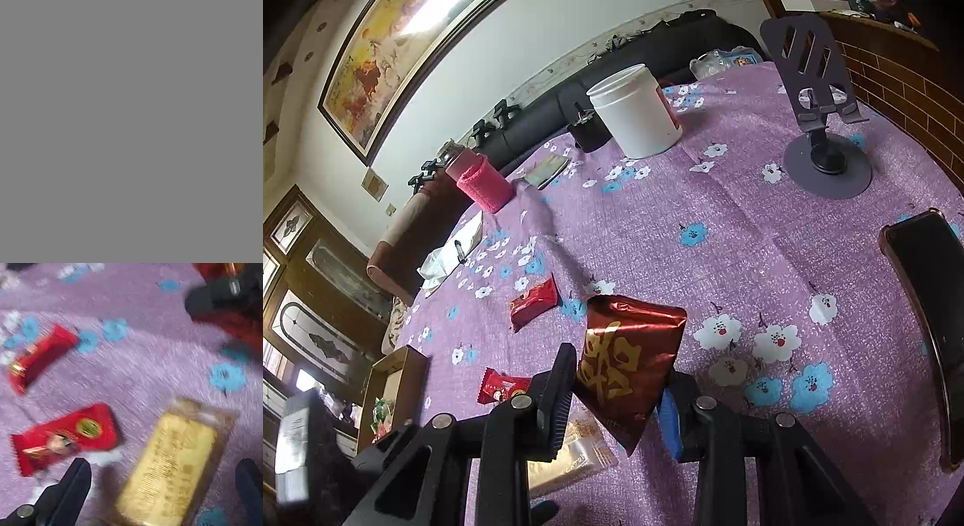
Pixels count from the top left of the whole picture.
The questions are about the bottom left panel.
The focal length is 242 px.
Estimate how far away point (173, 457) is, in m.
0.125
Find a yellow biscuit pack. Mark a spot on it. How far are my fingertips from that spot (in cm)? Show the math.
Where the fingertips would meet: pixel (163, 460), depth ≈ 13.1 cm
Yellow biscuit pack: pixel (178, 448), depth ≈ 12.7 cm
Forward = object depth - fingertip depth = 12.7 - 13.1 = -0.4 cm
Right of the fingertips ≈ 0.8 cm
Down from the fingertips ≈ -0.8 cm
Straight-line distance = sqrt(forward^2 + right^2 + down^2) = sqrt((-0.4)^2 + 0.8^2 + (-0.8)^2) = 1.2 cm
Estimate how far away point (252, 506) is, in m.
0.083
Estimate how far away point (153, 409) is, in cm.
15.4
